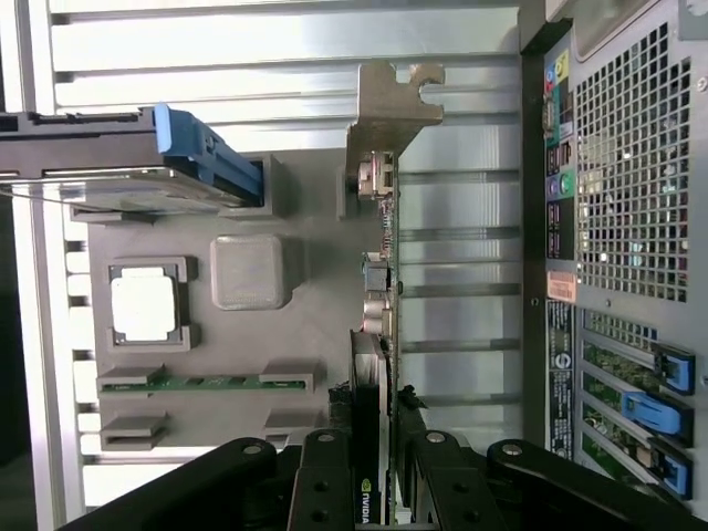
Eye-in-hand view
### whats closer to the camera the spot at (249, 479) or the spot at (285, 406)
spot at (249, 479)

### Could you check which is nearer to the camera, the spot at (165, 162) or the spot at (597, 489)?
spot at (597, 489)

### How far apart are the spot at (285, 406) and the spot at (545, 283) in real space, point to point? I need it in millimetres. Leave out the unit.
197

### How far from the camera would you say the spot at (132, 219) is? I need it in millimetres. Leave out the unit.
280

### From where this photo was taken, how far away is the spot at (545, 283)? I need it in millimetres. Leave out the unit.
289

### I want to know how far the spot at (47, 125) is from the camera. I need it in millimetres. Leave out the unit.
153

### Can you measure the spot at (597, 489) to the spot at (132, 219)? I need it in millimetres. Leave out the unit.
284

### If I drew a straight line from the spot at (165, 162) to the spot at (47, 125), how long would it be? I need it in millimetres. Leave out the unit.
44

